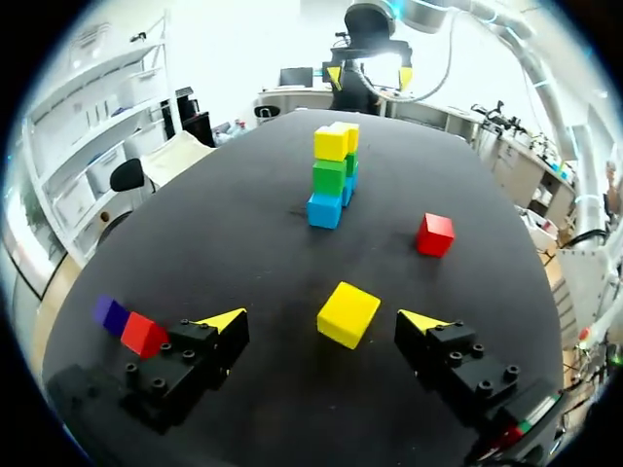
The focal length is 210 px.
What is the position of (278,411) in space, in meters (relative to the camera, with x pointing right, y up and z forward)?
(-0.028, -0.114, 0.097)

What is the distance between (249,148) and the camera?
1.319 ft

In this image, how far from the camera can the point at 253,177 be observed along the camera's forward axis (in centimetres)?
30.4

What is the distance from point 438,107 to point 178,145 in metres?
2.711

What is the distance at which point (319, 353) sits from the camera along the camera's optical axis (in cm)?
12.9

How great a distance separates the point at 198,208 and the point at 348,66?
1997 mm

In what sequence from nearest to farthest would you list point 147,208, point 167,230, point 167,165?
1. point 167,230
2. point 147,208
3. point 167,165

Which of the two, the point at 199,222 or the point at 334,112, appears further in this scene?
the point at 334,112

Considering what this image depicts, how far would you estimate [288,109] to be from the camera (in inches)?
116.24

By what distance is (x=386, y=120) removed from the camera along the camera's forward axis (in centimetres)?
64.6

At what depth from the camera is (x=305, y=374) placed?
0.118m

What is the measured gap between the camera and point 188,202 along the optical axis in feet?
0.856

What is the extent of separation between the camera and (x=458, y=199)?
0.273 metres

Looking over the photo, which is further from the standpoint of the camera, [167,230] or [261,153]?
[261,153]

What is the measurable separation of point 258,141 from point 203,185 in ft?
0.669

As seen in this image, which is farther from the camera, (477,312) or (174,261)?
(174,261)

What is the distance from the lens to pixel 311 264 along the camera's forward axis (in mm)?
188

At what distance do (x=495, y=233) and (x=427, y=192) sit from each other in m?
0.128

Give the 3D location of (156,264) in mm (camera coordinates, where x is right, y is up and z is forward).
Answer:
(-190, -30, 178)

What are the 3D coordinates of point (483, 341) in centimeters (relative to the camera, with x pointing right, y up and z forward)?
(14.3, -9.1, 12.1)

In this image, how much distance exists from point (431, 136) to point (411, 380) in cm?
66.9

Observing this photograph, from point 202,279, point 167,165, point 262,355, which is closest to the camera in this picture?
point 262,355

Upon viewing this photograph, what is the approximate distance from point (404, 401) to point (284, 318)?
111 millimetres
